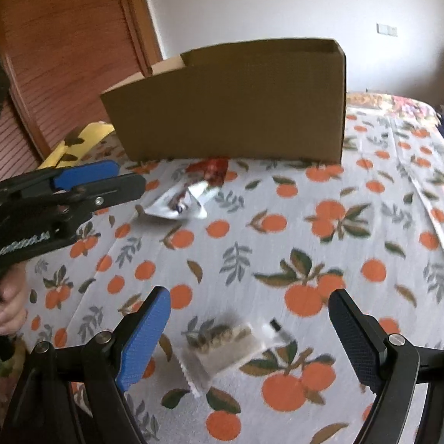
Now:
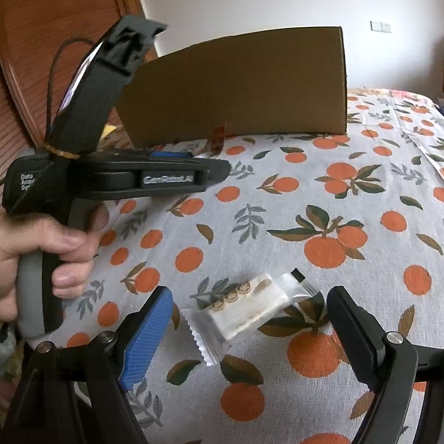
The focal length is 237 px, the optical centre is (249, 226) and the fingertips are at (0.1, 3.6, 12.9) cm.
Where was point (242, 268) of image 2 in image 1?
[226, 310]
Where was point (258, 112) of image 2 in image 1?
[253, 135]
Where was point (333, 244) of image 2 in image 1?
[312, 293]
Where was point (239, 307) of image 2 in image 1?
[223, 350]
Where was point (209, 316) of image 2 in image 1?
[197, 356]
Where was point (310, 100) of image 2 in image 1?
[306, 128]
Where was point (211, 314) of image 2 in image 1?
[198, 355]
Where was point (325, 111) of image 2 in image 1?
[320, 139]
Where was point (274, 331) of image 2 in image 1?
[252, 370]
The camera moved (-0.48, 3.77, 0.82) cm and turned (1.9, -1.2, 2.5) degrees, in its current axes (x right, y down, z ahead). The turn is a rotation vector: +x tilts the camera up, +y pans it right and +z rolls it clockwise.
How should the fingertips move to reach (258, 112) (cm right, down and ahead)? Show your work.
Match in image 1: (253, 135)
Lens distortion: too large to triangulate
Depth by eye ≈ 24.4 cm
Right of the camera ≈ 0.9 cm
Down from the camera ≈ -12.8 cm
Offset = (right, down, depth) - fingertips = (0.9, -12.8, 24.4) - (0.1, 3.6, 12.9) = (0.8, -16.4, 11.5) cm
Between the fingers? no
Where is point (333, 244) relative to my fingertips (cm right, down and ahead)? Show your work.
Match in image 1: (312, 293)
Lens distortion: small
Without the rotation = (312, 293) rotated by (-1.9, 1.2, -2.5) degrees = (321, 299)
Parallax in y = 299 - 244 = 55 px
Pixels from centre = 299 - 226 = 73 px
Depth = (focal length * move down - pixels from centre * move ahead) / parallax = (237 * 3.77 - 73 * 0.82) / 55 = (893.49 - 59.86) / 55 = 833.63 / 55 = 15.2 cm
Right of the camera ≈ 5.6 cm
Down from the camera ≈ 1.3 cm
Offset = (right, down, depth) - fingertips = (5.6, 1.3, 15.2) - (0.1, 3.6, 12.9) = (5.5, -2.3, 2.3) cm
Between the fingers? no
